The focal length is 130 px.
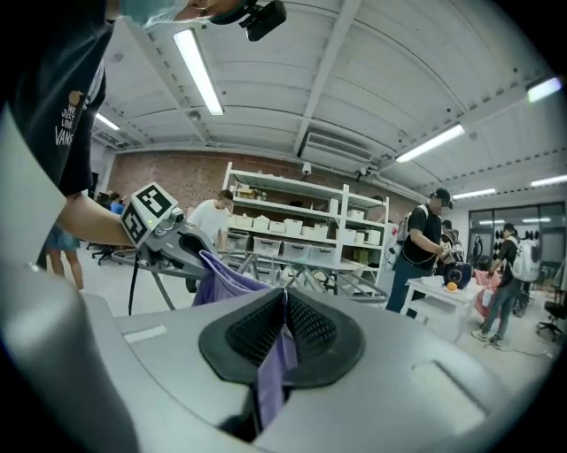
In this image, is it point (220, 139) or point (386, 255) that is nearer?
point (386, 255)

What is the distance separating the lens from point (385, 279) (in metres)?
2.204

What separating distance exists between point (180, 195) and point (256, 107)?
232.4 centimetres

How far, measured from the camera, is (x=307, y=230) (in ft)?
6.814

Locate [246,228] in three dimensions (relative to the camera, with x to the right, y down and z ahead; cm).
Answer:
(-57.7, 8.0, 196.4)

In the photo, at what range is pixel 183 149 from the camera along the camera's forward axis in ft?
8.046

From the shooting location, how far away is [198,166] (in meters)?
2.504

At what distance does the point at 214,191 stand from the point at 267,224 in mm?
1457

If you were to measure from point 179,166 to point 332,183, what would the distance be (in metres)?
3.477

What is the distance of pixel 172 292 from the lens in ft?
4.411

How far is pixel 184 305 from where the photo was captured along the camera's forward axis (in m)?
1.193

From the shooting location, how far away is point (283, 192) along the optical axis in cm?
264.5

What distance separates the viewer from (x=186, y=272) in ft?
0.637

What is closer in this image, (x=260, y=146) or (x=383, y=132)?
(x=383, y=132)

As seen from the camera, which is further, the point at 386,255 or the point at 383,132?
the point at 386,255

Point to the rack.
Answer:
(310,275)

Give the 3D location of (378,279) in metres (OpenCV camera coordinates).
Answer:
(1.808, 1.083, 2.183)

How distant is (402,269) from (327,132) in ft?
7.734
